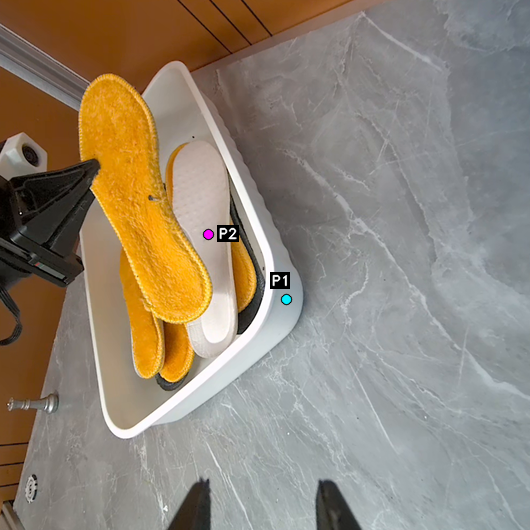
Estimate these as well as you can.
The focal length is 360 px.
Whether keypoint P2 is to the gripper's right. Nope
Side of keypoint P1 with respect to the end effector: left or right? Right
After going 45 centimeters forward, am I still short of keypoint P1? Nope
